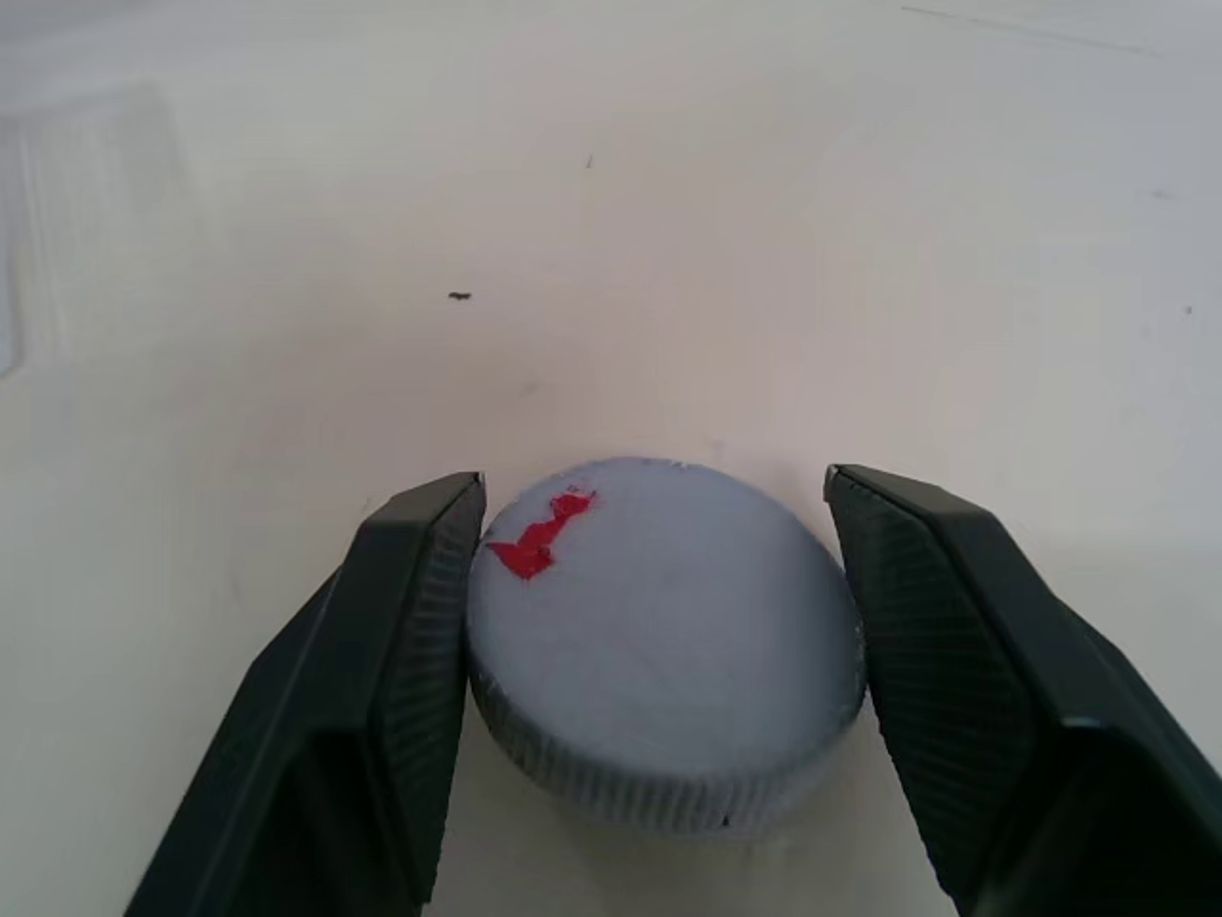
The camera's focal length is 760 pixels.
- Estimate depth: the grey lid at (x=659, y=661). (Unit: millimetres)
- About 78 millimetres from the camera.
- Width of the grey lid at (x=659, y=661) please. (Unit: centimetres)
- Roughly 4.4 centimetres.
